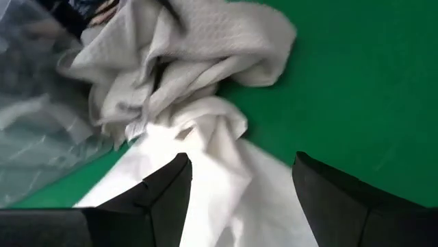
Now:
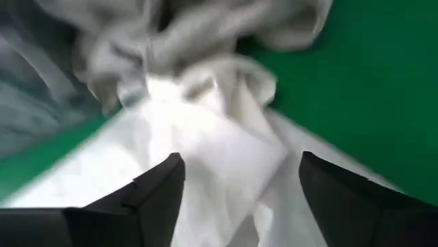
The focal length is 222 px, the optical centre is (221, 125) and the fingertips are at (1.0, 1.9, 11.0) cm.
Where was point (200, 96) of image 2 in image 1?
[187, 134]
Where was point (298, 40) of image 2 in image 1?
[265, 78]
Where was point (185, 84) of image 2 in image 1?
[175, 126]
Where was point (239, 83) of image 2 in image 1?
[218, 121]
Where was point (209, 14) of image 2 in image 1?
[191, 70]
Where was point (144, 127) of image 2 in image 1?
[145, 159]
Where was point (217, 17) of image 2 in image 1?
[197, 72]
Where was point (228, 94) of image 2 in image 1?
[208, 133]
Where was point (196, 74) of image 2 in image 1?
[183, 118]
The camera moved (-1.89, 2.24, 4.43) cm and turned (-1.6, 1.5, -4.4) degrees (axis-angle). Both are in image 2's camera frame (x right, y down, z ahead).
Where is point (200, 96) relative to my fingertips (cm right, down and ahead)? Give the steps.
Same point in image 1: (187, 134)
Lens distortion: small
Without the rotation = (187, 134) rotated by (1.6, -1.5, 4.4) degrees = (181, 125)
Disparity in y = 125 - 96 = 29 px
Pixels from centre = 125 - 125 = 0 px
Depth = (focal length * move down - pixels from centre * move ahead) / disparity = (222 * 2.24 - 0 * 4.43) / 29 = (497.28 - 0) / 29 = 497.28 / 29 = 17.1 cm
Right of the camera = (x - centre x) * depth / focal length = (200 - 221) * 17.1 / 222 = -1.6 cm
Down from the camera = (y - centre y) * depth / focal length = (96 - 125) * 17.1 / 222 = -2.2 cm
From the fingertips = (right, down, depth) - fingertips = (-1.6, -2.2, 17.1) - (1.0, 1.9, 11.0) = (-2.6, -4.1, 6.1) cm
Between the fingers? no
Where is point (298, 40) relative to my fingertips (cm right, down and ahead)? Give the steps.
Same point in image 1: (265, 78)
Lens distortion: small
Without the rotation = (265, 78) rotated by (1.6, -1.5, 4.4) degrees = (263, 75)
Disparity in x = 263 - 298 = -35 px
Pixels from centre = 263 - 221 = 42 px
Depth = (focal length * move right - pixels from centre * move ahead) / disparity = (222 * (-1.89) - 42 * 4.43) / (-35) = (-419.58 - 186.06) / (-35) = -605.64 / (-35) = 17.3 cm
Right of the camera = (x - centre x) * depth / focal length = (298 - 221) * 17.3 / 222 = 6.0 cm
Down from the camera = (y - centre y) * depth / focal length = (40 - 125) * 17.3 / 222 = -6.6 cm
From the fingertips = (right, down, depth) - fingertips = (6.0, -6.6, 17.3) - (1.0, 1.9, 11.0) = (5.0, -8.5, 6.3) cm
Between the fingers? no
